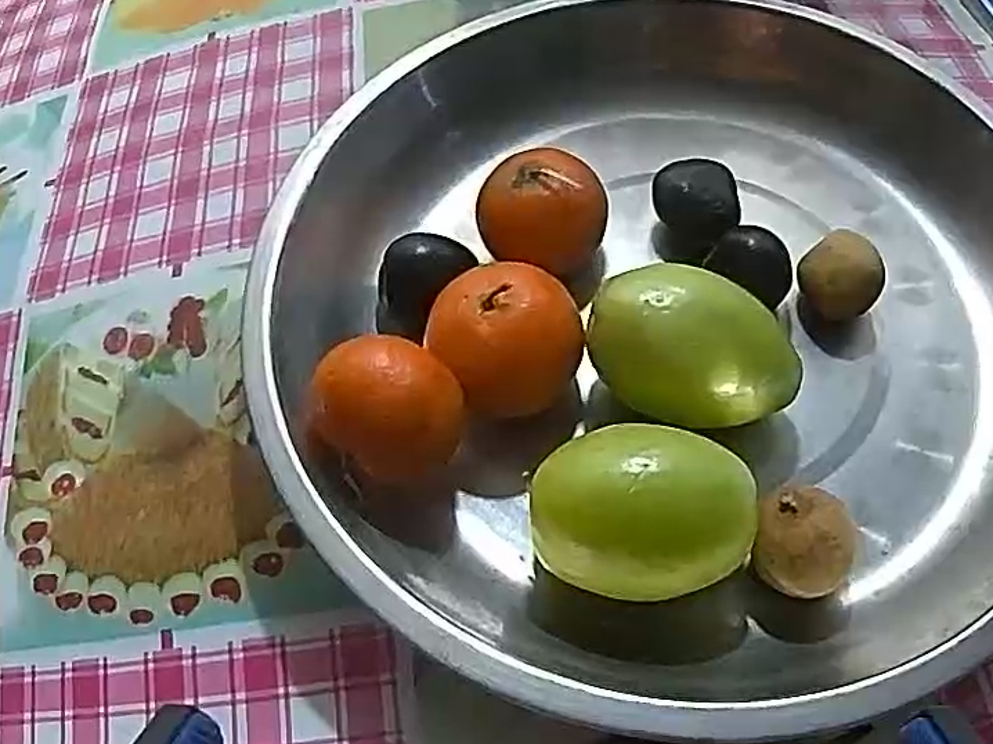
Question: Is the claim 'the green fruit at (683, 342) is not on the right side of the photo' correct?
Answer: No

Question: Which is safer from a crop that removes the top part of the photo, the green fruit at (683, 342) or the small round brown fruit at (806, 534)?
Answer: The small round brown fruit

